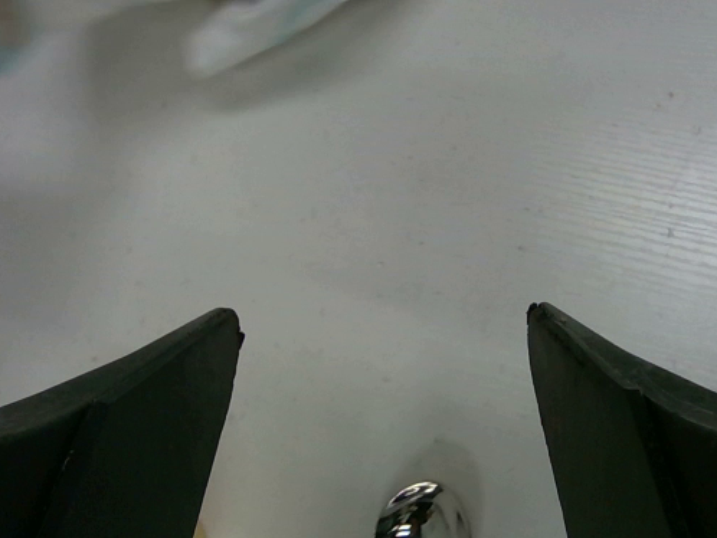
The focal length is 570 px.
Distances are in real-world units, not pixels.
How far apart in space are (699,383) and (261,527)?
0.658ft

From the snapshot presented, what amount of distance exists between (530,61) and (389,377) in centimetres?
15.6

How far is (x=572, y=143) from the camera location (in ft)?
0.774

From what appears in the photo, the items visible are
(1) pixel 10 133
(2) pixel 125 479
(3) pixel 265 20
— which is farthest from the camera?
(1) pixel 10 133

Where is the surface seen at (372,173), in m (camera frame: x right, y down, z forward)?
(0.007, -0.046, 0.269)

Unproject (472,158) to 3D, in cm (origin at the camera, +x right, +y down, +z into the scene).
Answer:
(5.2, -5.0, 25.2)

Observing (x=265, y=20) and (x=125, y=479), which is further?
(x=265, y=20)

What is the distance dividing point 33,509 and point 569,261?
0.676ft

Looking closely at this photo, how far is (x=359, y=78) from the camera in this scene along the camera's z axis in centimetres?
27.8

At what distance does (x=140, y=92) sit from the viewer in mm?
329

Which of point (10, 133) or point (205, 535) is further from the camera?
point (10, 133)

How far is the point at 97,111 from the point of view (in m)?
0.340

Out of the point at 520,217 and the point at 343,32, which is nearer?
the point at 520,217

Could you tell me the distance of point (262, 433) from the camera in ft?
0.910

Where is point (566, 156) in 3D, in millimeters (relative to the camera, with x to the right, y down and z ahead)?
(89, -48, 236)

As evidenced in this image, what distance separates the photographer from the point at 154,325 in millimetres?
308

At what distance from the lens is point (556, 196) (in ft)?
0.774

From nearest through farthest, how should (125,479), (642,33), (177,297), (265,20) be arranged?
(125,479), (642,33), (265,20), (177,297)

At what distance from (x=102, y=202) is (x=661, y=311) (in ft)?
0.956

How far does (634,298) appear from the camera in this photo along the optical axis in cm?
22.0

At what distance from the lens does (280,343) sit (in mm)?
279

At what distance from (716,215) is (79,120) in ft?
1.111

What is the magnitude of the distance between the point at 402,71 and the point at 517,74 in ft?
0.182
